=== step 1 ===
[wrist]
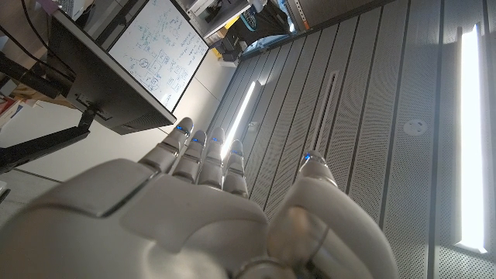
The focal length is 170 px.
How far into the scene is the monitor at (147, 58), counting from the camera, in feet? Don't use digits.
six feet
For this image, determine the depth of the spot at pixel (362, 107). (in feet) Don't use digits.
five feet
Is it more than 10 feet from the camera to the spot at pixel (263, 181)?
no
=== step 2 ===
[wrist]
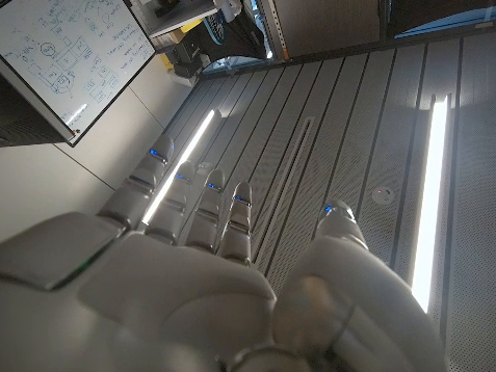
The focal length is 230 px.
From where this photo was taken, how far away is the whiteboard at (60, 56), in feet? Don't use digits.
five feet
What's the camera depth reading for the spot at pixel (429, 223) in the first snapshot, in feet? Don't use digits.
three feet
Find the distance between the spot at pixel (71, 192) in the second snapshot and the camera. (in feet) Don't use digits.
seven feet
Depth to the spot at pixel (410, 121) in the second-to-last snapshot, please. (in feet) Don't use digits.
four feet
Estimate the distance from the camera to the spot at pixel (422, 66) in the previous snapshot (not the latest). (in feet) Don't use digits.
four feet
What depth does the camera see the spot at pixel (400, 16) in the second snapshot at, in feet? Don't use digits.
six feet
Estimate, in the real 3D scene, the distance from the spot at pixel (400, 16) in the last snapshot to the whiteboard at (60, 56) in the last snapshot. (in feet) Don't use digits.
eight feet
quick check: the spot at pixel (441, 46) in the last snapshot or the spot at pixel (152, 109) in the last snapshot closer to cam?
the spot at pixel (441, 46) in the last snapshot
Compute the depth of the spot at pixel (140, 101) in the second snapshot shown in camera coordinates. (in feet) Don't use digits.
eight feet
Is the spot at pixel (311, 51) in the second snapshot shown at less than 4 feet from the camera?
no
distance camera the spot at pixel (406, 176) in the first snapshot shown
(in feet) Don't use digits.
three feet
